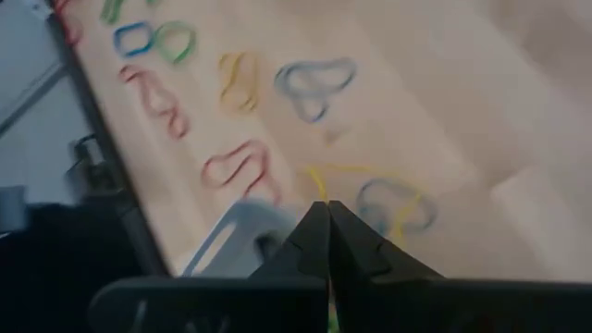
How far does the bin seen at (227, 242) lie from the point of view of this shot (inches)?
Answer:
roughly 11.0 inches
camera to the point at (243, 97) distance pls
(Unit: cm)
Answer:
roughly 34.3 centimetres
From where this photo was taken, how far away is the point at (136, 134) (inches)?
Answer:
roughly 15.3 inches
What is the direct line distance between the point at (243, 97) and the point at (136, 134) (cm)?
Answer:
roughly 16.0 centimetres
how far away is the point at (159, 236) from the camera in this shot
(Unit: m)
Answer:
roughly 0.362 metres
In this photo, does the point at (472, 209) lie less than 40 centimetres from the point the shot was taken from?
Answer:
yes
